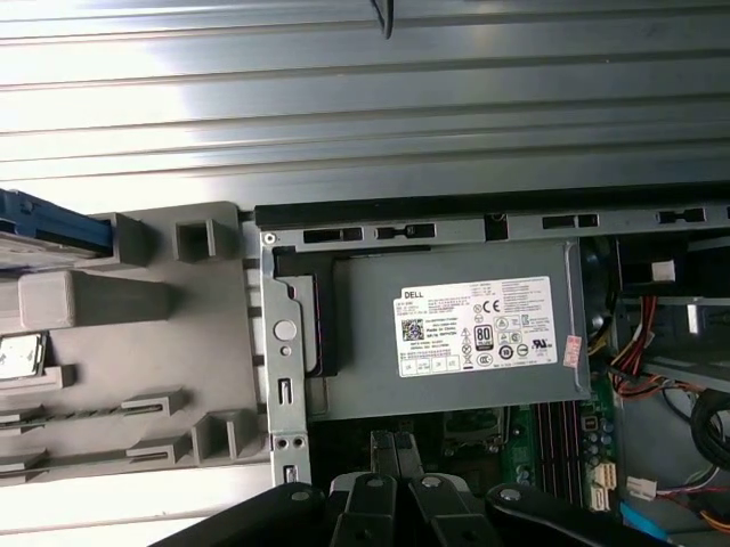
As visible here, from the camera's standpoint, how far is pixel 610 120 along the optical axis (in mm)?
388

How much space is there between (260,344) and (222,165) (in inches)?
5.98

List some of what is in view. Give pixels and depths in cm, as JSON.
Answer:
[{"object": "grey plastic holder", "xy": [137, 342], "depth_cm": 36.0}, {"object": "disk", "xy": [55, 234], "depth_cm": 26.7}]

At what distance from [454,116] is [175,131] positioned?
0.773ft

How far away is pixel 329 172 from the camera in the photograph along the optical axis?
0.377 m

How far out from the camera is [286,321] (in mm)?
202

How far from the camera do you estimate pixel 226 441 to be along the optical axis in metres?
0.344

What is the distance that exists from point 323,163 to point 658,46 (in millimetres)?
313

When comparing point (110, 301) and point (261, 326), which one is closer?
point (110, 301)

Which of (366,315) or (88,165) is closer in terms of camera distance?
(366,315)

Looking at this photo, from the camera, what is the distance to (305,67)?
1.248 feet

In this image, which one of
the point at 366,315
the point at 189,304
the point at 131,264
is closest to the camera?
the point at 366,315

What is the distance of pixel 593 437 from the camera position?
349 millimetres

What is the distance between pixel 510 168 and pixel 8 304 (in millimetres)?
425

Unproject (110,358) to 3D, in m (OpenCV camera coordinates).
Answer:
(-0.204, 0.063, 0.358)

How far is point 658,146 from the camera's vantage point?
1.275ft

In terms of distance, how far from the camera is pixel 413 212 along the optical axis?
0.682 ft

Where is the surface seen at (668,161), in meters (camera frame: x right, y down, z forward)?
(0.265, -0.103, 0.388)
